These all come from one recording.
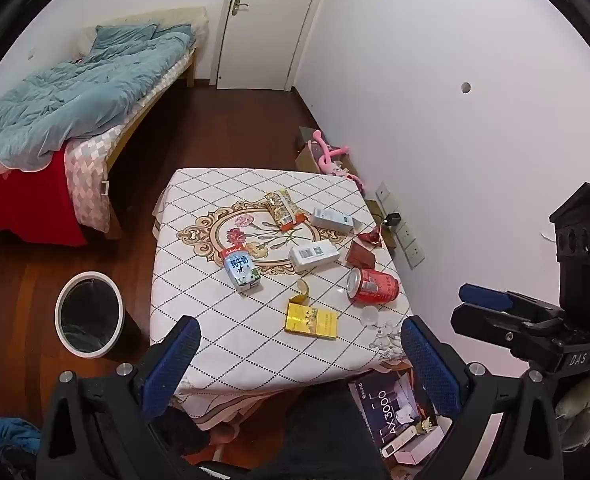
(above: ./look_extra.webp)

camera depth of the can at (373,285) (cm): 48.0
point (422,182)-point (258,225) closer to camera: point (258,225)
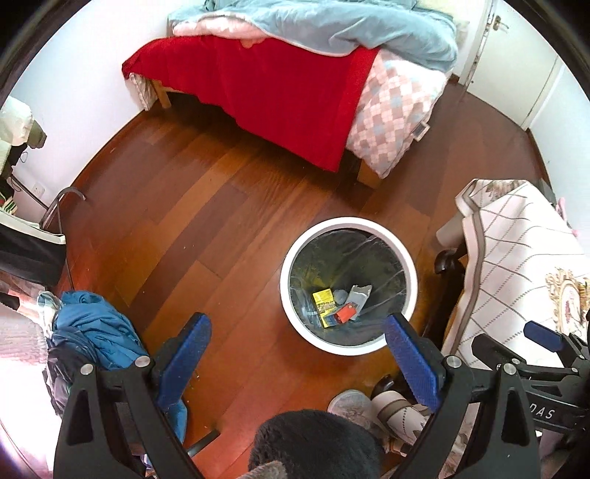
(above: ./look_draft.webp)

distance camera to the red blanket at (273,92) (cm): 58.2
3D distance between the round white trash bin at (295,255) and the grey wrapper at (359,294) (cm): 24.4
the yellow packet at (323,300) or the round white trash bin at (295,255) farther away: yellow packet
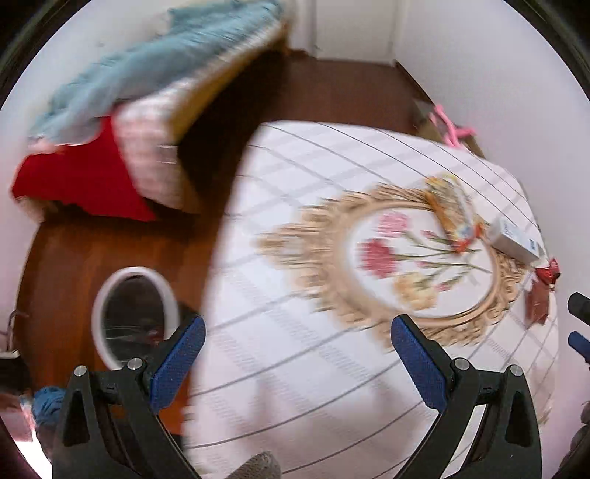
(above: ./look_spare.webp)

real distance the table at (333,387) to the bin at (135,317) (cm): 57.0
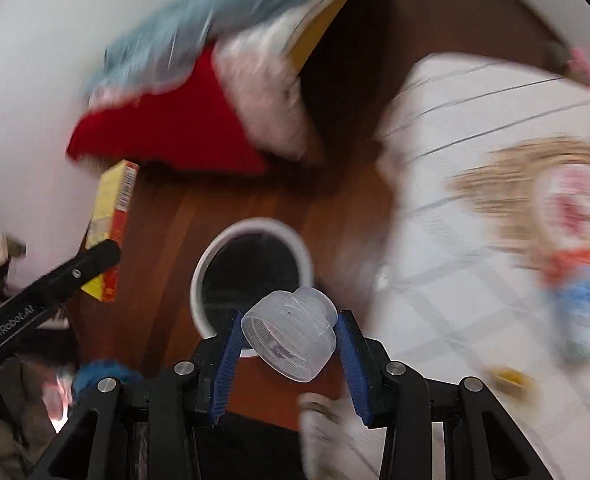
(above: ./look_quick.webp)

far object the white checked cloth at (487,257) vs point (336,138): point (336,138)
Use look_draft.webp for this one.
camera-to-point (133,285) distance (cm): 66.5
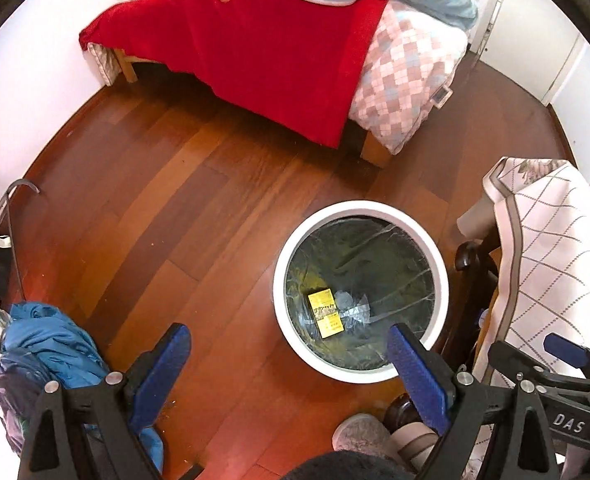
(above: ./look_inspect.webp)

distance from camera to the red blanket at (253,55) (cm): 53.0
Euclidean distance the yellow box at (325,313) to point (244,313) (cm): 19.2
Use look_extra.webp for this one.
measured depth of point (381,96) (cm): 108.1
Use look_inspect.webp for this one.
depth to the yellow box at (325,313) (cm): 54.0
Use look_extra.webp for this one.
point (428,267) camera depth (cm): 85.3
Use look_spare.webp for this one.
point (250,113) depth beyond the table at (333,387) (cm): 94.7
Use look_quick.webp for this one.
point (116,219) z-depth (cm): 15.3
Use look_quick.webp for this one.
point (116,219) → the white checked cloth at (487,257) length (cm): 28.5
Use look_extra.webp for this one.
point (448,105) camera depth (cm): 69.6
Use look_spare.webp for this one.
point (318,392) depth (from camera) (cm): 18.4
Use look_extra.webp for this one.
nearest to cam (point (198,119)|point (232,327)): point (232,327)
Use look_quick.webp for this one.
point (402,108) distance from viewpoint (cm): 37.0
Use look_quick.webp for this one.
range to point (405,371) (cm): 7.2
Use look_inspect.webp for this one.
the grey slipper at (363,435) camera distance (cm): 39.9
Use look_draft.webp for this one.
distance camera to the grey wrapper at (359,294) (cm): 54.7
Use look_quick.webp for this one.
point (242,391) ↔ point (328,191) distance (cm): 65.3
